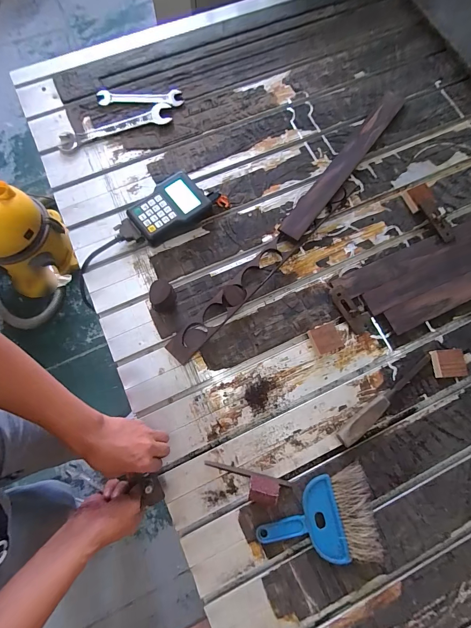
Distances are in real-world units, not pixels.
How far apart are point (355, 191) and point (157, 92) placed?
51.5 centimetres

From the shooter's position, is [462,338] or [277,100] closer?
[462,338]

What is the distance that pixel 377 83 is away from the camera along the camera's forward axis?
2.416 feet

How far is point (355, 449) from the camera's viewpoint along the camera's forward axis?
1.745ft

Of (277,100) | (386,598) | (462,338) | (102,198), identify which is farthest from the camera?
(277,100)

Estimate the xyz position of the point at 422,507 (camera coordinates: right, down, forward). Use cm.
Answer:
(31.0, 32.1, 50.7)

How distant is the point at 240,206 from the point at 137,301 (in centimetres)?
29.2

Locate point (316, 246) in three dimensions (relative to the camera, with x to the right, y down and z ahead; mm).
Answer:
(167, -140, 629)

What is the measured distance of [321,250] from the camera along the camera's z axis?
627 millimetres

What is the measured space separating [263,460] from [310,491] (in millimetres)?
90

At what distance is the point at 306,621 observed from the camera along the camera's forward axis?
47.0cm

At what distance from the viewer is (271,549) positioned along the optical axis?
0.483 metres

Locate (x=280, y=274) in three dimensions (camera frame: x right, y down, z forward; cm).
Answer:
(8.9, -7.9, 60.8)

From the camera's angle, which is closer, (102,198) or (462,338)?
(462,338)

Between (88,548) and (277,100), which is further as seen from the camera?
(277,100)

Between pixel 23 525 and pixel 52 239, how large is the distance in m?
1.065

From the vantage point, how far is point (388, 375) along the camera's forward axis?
564 millimetres

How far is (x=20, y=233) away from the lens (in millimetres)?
1095

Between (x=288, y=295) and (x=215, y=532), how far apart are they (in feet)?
1.393

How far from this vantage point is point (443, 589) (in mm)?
482

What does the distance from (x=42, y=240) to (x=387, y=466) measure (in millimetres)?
1315

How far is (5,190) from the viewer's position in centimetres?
106.1

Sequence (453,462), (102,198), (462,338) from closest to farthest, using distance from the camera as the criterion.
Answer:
(453,462) → (462,338) → (102,198)
